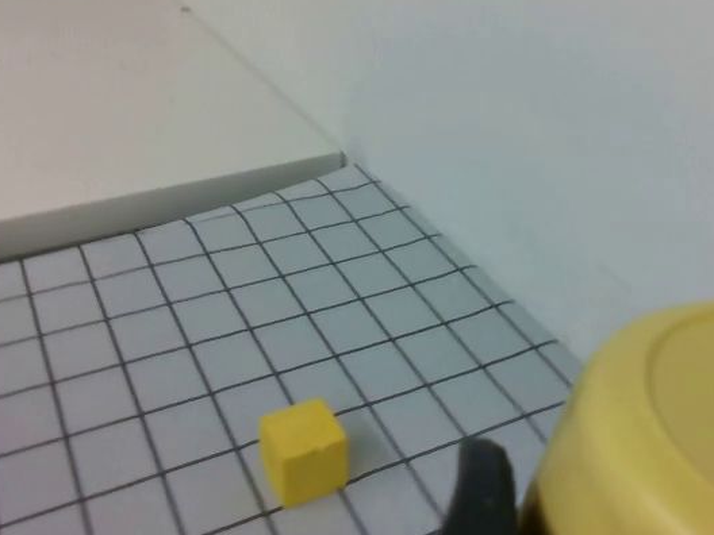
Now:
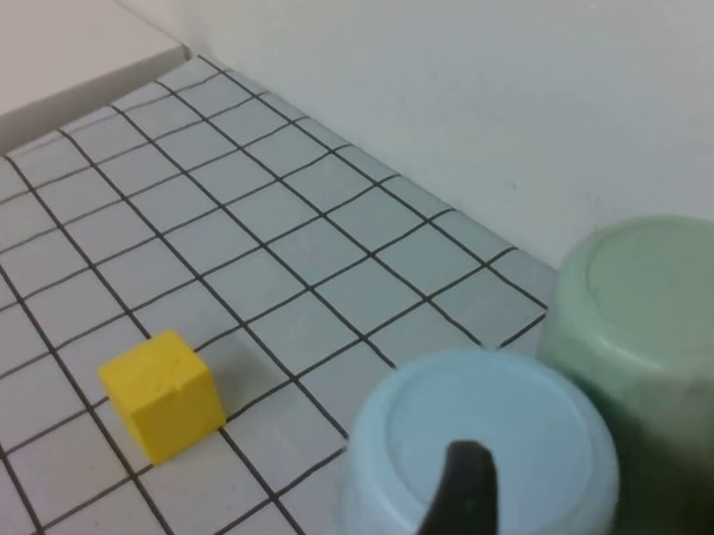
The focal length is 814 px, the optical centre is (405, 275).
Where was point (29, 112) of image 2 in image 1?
[207, 185]
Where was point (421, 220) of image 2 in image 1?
[528, 346]
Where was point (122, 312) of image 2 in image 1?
[270, 373]
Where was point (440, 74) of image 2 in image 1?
[571, 230]
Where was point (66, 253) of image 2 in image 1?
[230, 313]
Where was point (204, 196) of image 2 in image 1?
[347, 287]
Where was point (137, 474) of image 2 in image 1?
[268, 513]
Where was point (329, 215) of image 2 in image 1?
[450, 324]
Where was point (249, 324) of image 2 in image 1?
[373, 405]
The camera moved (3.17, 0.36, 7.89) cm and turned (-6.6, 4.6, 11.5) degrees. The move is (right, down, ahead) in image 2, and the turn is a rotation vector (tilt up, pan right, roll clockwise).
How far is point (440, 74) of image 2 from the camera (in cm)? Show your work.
In image 1: (571, 230)
Lens distortion: small
Without the rotation = (571, 230) rotated by (6.6, -4.6, -11.5) degrees = (485, 111)
Parallax in x = 485 - 440 = 45 px
Pixels from centre = 485 - 405 = 80 px
Depth = (focal length * move right - pixels from centre * move ahead) / parallax = (814 * 3.17 - 80 * 7.89) / 45 = (2580.38 - 631.2) / 45 = 1949.18 / 45 = 43.3 cm
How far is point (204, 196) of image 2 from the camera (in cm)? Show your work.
In image 1: (347, 287)
Lens distortion: small
Without the rotation = (347, 287) rotated by (6.6, -4.6, -11.5) degrees = (275, 211)
Parallax in x = 275 - 204 = 71 px
Pixels from centre = 275 - 405 = -130 px
Depth = (focal length * move right - pixels from centre * move ahead) / parallax = (814 * 3.17 - (-130) * 7.89) / 71 = (2580.38 - (-1025.7)) / 71 = 3606.08 / 71 = 50.8 cm
